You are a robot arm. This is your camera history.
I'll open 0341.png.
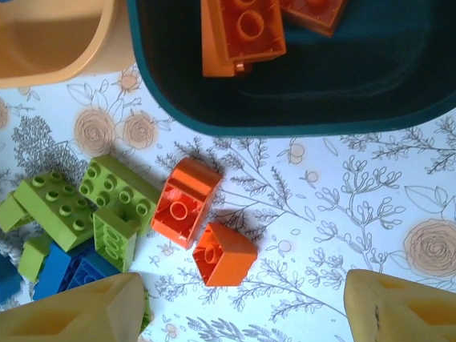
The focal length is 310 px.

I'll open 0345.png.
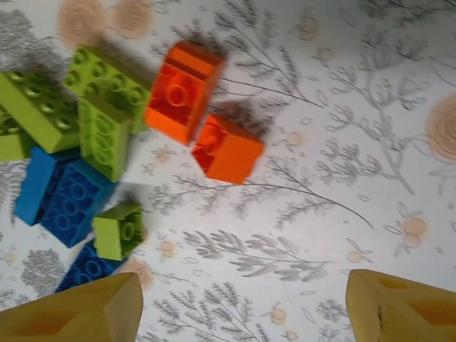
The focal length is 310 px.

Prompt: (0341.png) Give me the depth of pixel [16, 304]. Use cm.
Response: 33.0 cm

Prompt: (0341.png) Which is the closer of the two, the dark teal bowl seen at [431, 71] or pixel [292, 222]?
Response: the dark teal bowl seen at [431, 71]

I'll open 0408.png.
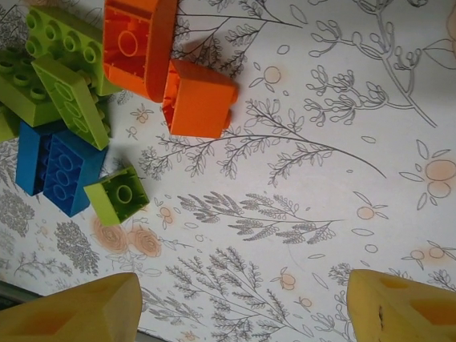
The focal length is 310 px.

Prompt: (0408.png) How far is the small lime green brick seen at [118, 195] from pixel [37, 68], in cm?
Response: 9.2 cm

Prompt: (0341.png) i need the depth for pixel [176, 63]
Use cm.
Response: 17.8 cm

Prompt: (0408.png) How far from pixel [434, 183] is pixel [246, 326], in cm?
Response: 17.5 cm

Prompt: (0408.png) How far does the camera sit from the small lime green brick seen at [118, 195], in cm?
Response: 22.1 cm

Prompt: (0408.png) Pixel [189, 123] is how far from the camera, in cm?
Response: 16.5 cm

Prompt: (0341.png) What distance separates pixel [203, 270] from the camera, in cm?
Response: 22.3 cm

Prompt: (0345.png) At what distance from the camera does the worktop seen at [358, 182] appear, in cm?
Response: 19.6 cm

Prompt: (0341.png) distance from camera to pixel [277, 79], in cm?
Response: 19.8 cm

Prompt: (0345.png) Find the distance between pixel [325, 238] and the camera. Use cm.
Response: 21.1 cm

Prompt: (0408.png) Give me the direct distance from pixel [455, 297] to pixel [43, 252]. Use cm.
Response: 38.0 cm

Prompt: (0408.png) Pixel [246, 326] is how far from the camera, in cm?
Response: 24.6 cm

